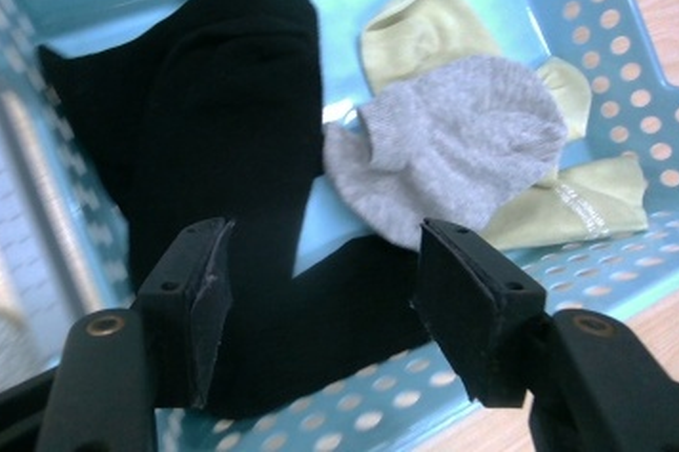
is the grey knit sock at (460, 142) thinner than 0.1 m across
Yep.

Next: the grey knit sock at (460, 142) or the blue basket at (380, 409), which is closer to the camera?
The blue basket is closer to the camera.

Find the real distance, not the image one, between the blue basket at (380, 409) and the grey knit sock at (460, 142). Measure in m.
Around 0.134 m, point to point.

